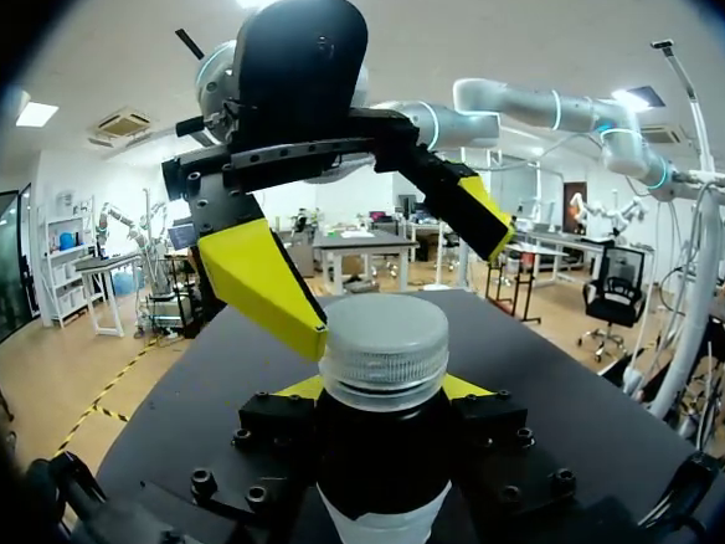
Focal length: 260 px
Q: Guess how far point (370, 245) is from the lens.
A: about 177.7 cm
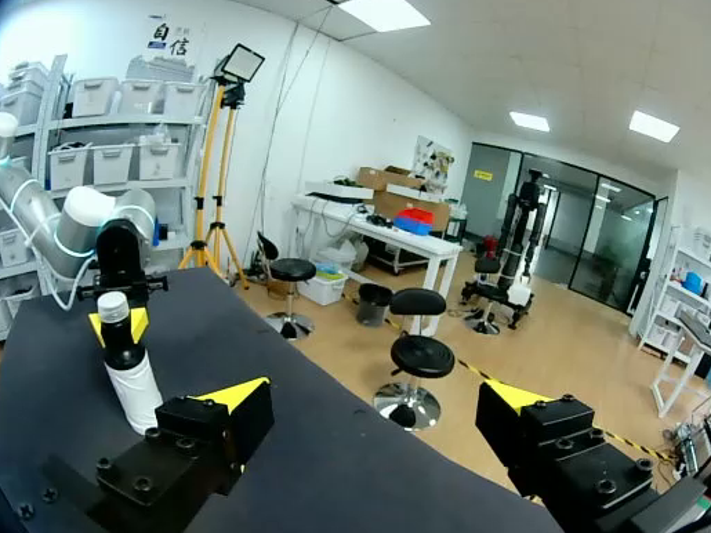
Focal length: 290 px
Q: Guess how far point (322, 518) is from the lens.
A: about 23.2 cm
